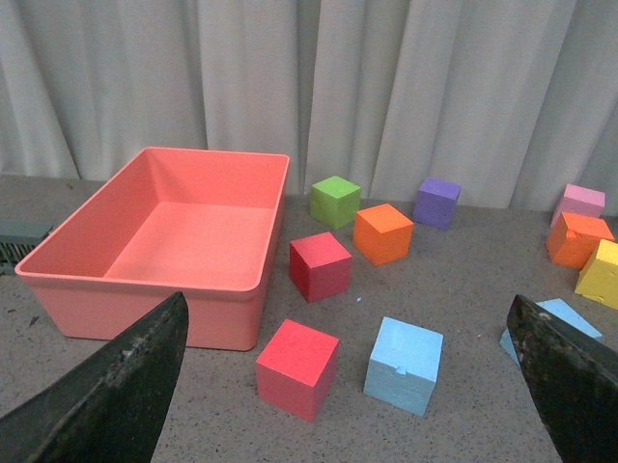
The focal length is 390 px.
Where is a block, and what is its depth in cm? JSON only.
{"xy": [296, 362], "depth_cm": 34.8}
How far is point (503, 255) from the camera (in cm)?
60.7
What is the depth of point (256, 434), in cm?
35.0
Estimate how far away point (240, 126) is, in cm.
68.6
